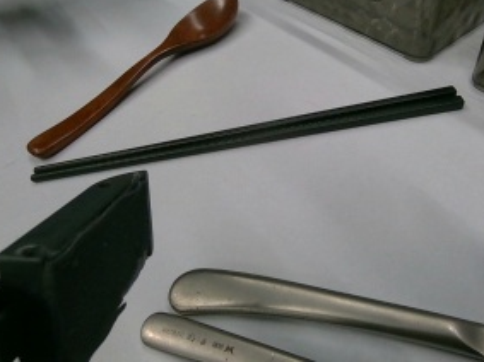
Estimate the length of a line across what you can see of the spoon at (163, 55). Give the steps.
True span ~ 17.4 cm
Edges: (32, 154), (236, 1)
Span in the image = sqrt((236 - 32)**2 + (154 - 1)**2) = 255 px
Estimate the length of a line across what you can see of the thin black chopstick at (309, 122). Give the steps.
True span ~ 23.8 cm
Edges: (35, 170), (458, 97)
Span in the image = sqrt((458 - 35)**2 + (170 - 97)**2) = 429 px
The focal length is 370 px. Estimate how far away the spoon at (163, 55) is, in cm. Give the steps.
Depth = focal length * true span / span in the image = 370 * 17.4 / 255 = 25.2 cm
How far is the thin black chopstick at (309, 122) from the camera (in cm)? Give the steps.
Depth = focal length * true span / span in the image = 370 * 23.8 / 429 = 20.5 cm
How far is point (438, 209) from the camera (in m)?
0.162
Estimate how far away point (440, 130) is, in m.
0.194
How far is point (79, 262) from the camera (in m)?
0.059
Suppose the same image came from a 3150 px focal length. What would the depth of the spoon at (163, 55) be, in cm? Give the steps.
Depth = focal length * true span / span in the image = 3150 * 17.4 / 255 = 214.9 cm
